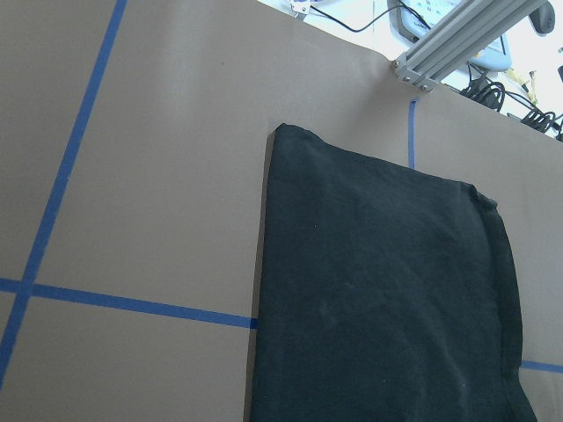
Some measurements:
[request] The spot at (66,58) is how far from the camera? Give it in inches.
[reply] 15.6 inches
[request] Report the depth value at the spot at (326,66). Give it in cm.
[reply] 54.4 centimeters
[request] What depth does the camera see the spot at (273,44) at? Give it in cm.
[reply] 51.6 centimeters
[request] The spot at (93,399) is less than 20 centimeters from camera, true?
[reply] no
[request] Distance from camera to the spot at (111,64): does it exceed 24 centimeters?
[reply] yes
